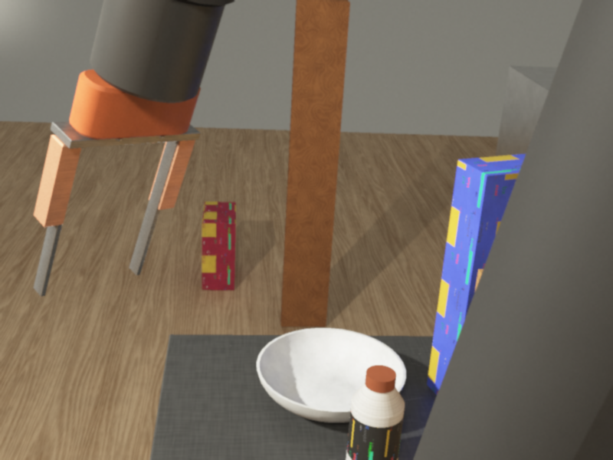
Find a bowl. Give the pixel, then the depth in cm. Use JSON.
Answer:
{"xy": [322, 370], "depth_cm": 94.6}

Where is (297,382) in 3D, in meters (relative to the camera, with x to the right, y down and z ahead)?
(-0.010, 0.181, 0.922)

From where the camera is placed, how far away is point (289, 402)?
82.3 cm

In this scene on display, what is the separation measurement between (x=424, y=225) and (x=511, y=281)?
12.117 feet

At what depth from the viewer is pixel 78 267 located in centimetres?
321.9

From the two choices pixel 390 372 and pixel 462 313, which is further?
pixel 462 313

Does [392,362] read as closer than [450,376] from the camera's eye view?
No

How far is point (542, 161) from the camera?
0.650 feet

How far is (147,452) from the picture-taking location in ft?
7.18

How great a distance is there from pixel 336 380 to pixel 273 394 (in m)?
0.12

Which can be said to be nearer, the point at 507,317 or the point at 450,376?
the point at 507,317

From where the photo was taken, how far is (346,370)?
94.5 centimetres

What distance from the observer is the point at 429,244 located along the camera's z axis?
3.64 metres

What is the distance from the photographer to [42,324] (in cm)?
279.0

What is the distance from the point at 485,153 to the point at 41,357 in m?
3.33

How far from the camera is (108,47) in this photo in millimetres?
461

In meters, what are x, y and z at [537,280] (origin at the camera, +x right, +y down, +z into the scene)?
(0.060, 0.013, 0.201)

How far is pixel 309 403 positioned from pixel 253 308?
83.20 inches
